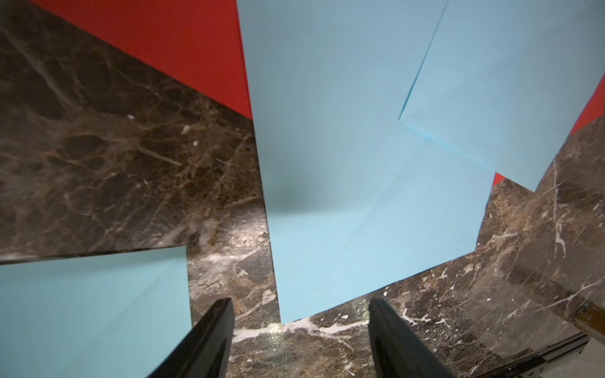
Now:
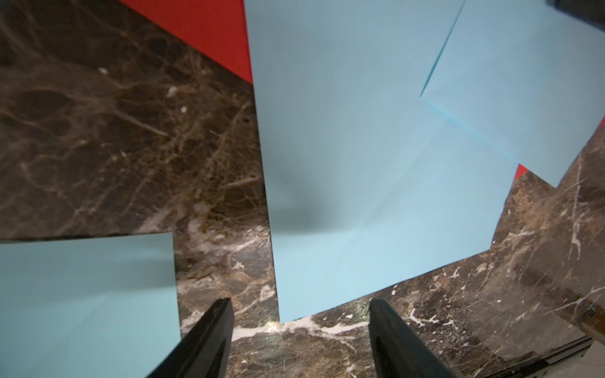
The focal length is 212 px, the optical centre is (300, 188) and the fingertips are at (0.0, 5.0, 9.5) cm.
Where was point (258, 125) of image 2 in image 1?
[257, 153]
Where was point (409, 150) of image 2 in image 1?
[392, 165]
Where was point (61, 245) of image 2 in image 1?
[92, 260]
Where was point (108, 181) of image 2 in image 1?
[133, 205]
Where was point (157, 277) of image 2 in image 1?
[172, 285]
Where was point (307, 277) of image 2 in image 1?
[305, 281]
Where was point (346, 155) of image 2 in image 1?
[335, 172]
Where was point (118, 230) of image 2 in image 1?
[140, 246]
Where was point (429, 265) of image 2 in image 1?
[418, 267]
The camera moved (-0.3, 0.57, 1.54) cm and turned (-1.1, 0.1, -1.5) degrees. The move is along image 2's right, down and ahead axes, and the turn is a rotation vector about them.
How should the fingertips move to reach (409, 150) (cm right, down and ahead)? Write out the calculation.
Match in image 1: (392, 165)
Lens distortion: small
Without the rotation = (392, 165) rotated by (1.1, -0.1, 1.5) degrees = (392, 163)
Disparity in x = 392 - 409 = -17 px
Pixels from centre = 392 - 300 = 92 px
Depth = (focal length · move right - pixels from centre · move ahead) / disparity = (212 · (-0.3) - 92 · 1.54) / (-17) = (-63.6 - 141.68) / (-17) = -205.28 / (-17) = 12.1 cm
Right of the camera = (x - centre x) · depth / focal length = (409 - 300) · 12.1 / 212 = 6.2 cm
Down from the camera = (y - centre y) · depth / focal length = (150 - 188) · 12.1 / 212 = -2.2 cm
Offset = (right, down, depth) - fingertips = (6.2, -2.2, 12.1) - (0.0, 5.0, 9.5) = (6.2, -7.2, 2.6) cm
Would closing now pinch that exact spot? no
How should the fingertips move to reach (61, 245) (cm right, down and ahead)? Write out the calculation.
Match in image 1: (92, 260)
Lens distortion: small
Without the rotation = (92, 260) rotated by (1.1, -0.1, 1.5) degrees = (91, 250)
Disparity in x = 91 - 61 = 30 px
Pixels from centre = 91 - 300 = -209 px
Depth = (focal length · move right - pixels from centre · move ahead) / disparity = (212 · (-0.3) - (-209) · 1.54) / 30 = (-63.6 - (-321.86)) / 30 = 258.26 / 30 = 8.6 cm
Right of the camera = (x - centre x) · depth / focal length = (61 - 300) · 8.6 / 212 = -9.7 cm
Down from the camera = (y - centre y) · depth / focal length = (245 - 188) · 8.6 / 212 = 2.3 cm
Offset = (right, down, depth) - fingertips = (-9.7, 2.3, 8.6) - (0.0, 5.0, 9.5) = (-9.7, -2.7, -0.9) cm
Would closing now pinch that exact spot? no
